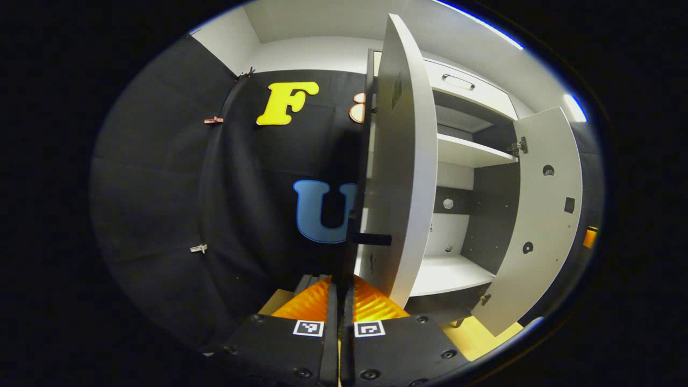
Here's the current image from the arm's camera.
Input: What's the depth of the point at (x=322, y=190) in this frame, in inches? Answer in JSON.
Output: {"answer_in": 29.1}
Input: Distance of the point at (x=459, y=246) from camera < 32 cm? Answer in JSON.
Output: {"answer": false}
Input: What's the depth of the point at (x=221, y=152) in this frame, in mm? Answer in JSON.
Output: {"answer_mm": 666}
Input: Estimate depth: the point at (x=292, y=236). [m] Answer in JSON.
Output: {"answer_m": 0.756}
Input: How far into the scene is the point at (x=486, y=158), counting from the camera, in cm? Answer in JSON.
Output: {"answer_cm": 38.9}
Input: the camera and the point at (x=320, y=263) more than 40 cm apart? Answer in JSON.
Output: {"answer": true}
